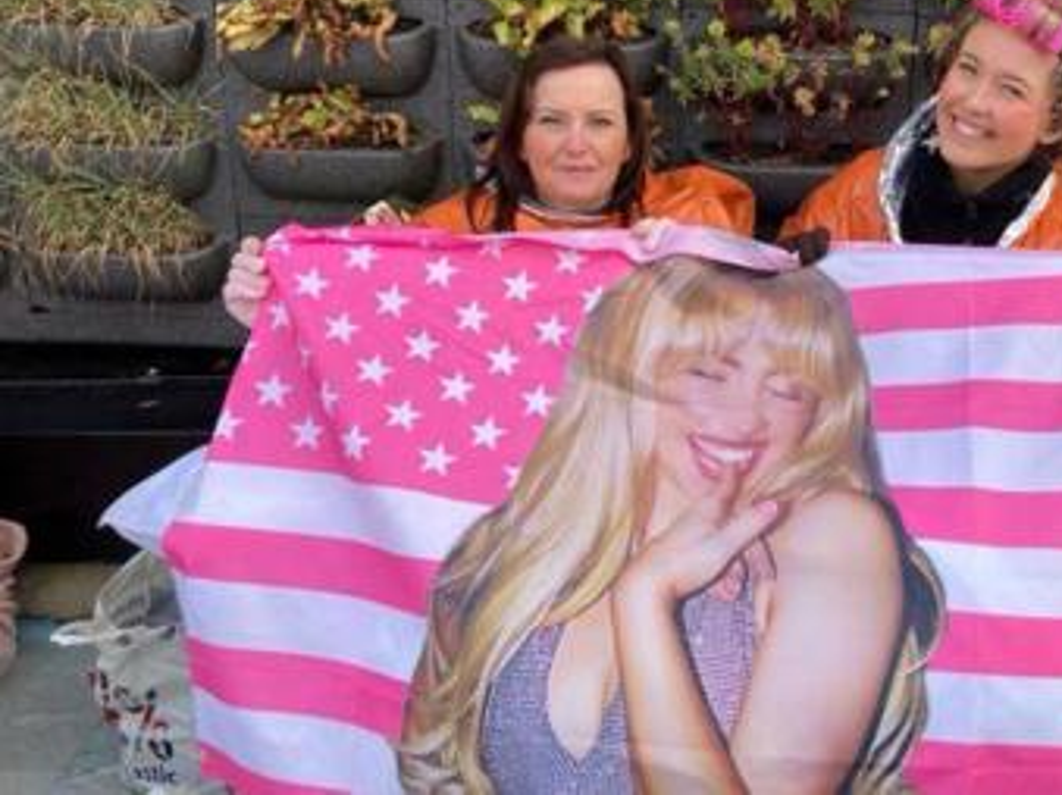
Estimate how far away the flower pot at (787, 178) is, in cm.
391.0
